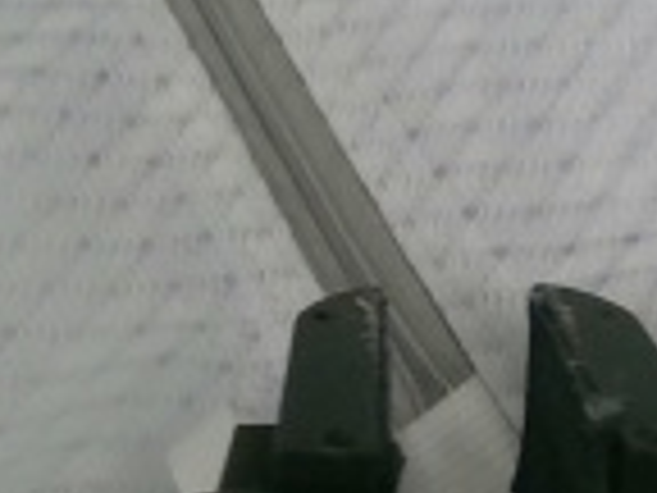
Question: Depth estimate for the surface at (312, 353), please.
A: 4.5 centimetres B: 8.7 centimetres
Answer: B: 8.7 centimetres

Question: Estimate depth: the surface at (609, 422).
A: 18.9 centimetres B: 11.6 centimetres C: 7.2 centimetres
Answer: C: 7.2 centimetres

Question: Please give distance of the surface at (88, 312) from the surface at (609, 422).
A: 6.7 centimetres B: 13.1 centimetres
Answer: A: 6.7 centimetres

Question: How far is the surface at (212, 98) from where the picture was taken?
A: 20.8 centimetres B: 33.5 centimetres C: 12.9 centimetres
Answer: C: 12.9 centimetres

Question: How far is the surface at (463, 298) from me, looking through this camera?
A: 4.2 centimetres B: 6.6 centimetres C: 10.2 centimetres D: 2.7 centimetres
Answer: C: 10.2 centimetres

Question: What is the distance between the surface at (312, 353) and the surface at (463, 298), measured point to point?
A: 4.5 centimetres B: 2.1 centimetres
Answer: B: 2.1 centimetres

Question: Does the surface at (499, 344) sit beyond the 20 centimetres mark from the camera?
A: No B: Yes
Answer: A: No

